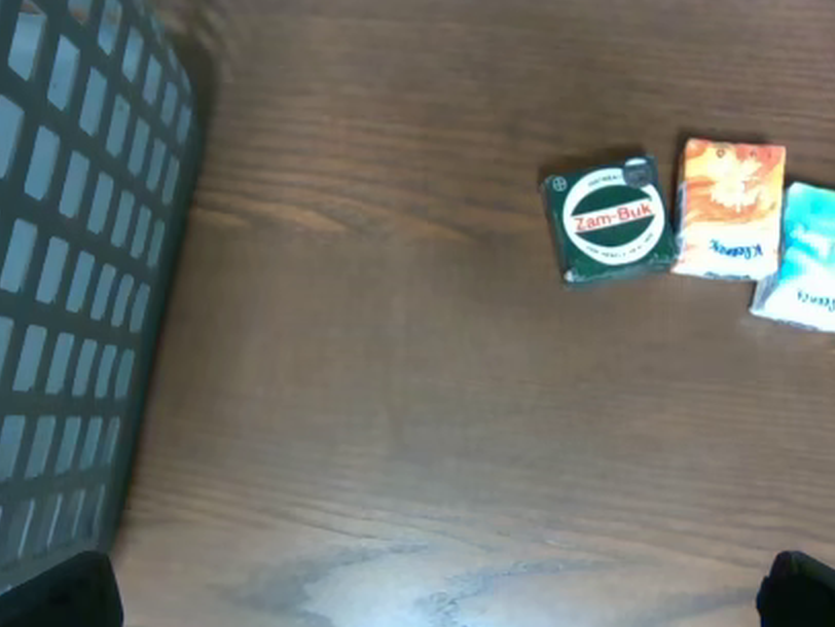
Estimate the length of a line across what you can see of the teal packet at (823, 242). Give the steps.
Real span ≈ 7.2 cm
Edges: (805, 325), (834, 192)
Span in pixels = √((834 − 805)² + (325 − 192)²) = 136 px
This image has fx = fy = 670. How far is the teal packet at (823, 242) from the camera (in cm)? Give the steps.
Depth = focal length × real span ÷ span in pixels = 670 × 7.2 ÷ 136 = 35.5 cm
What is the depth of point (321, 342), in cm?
39.8
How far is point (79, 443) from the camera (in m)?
0.313
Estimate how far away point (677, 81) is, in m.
0.404
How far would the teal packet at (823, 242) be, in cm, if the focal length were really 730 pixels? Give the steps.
Depth = focal length × real span ÷ span in pixels = 730 × 7.2 ÷ 136 = 38.6 cm
